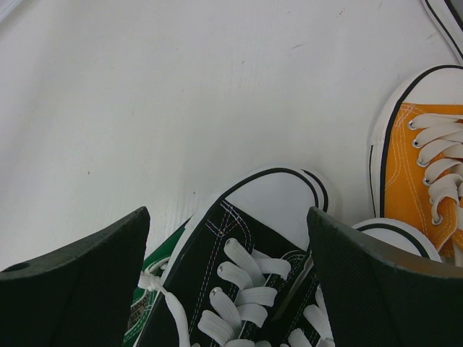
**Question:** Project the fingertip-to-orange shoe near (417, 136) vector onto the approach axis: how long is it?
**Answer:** Roughly 92 millimeters.

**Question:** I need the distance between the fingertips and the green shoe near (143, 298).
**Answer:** Roughly 139 millimeters.

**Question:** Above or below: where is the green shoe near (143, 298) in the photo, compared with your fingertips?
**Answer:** Below.

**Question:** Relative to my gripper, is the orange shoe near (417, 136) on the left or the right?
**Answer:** Right.

